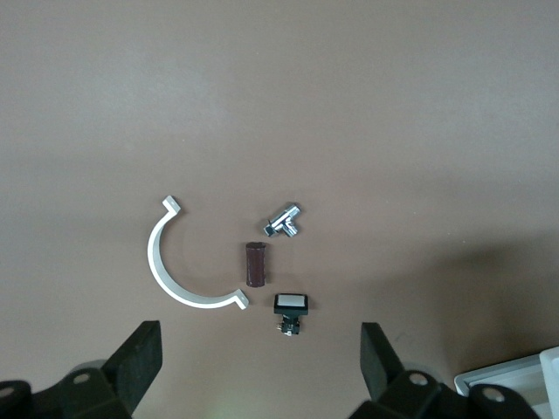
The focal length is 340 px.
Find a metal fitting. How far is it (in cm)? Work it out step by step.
Location: (284, 222)
Edges: (278, 215), (293, 235)
Apparent span = √((293 - 278)² + (235 - 215)²) = 25 px
True span ≈ 3.6 cm
Depth = focal length · true span / apparent span = 340 · 3.6 / 25 = 49.0 cm
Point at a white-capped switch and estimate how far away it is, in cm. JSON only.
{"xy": [291, 307], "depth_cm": 49.1}
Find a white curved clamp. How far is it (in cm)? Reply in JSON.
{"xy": [170, 279], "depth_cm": 52.1}
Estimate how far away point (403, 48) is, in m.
0.432
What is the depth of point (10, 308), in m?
0.555
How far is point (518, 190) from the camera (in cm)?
46.5
